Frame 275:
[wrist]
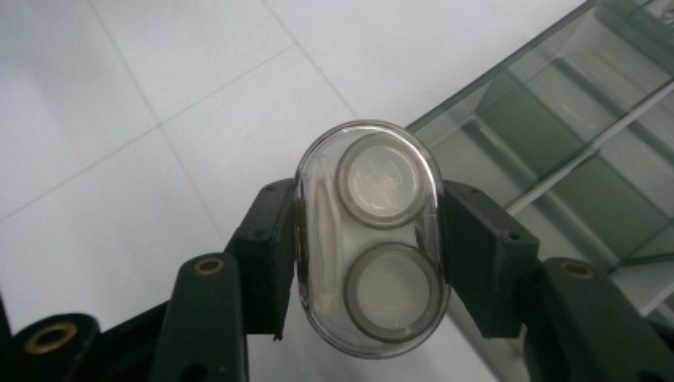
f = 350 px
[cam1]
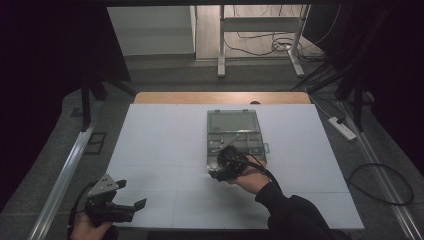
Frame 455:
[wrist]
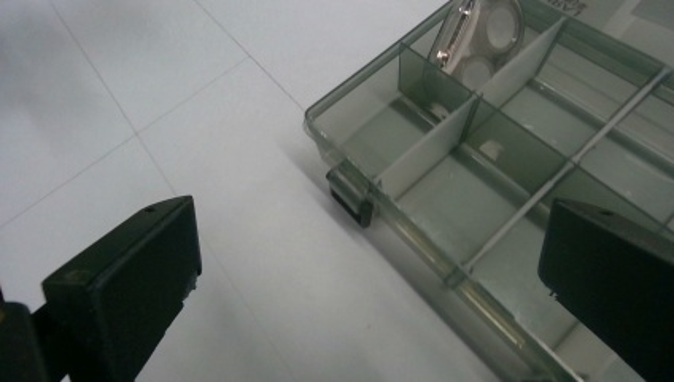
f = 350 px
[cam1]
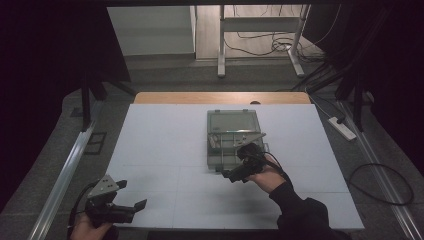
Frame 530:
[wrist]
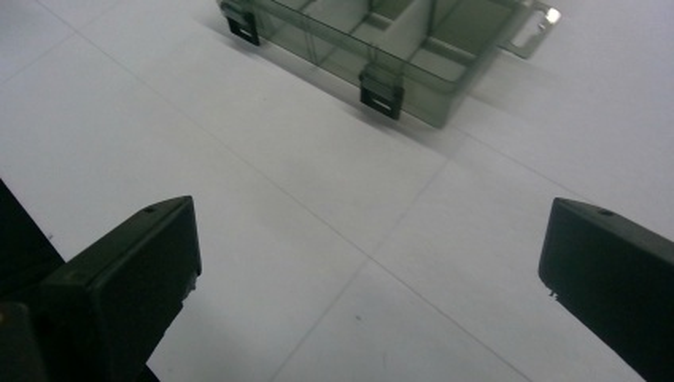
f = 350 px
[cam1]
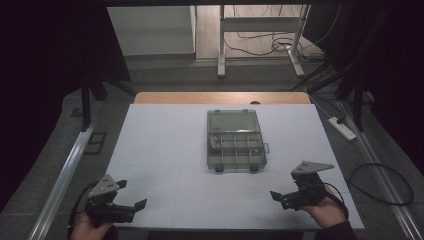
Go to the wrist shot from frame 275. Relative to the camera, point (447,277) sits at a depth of 7.9 centimeters.
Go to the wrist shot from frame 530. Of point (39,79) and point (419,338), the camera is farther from point (39,79).
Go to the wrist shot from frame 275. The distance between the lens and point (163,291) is 16.6 centimeters.
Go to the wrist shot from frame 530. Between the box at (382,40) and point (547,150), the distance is 11.1 centimeters.
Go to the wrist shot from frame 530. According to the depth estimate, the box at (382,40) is 18.7 centimeters from the camera.
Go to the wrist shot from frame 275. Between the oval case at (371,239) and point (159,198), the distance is 14.4 centimeters.
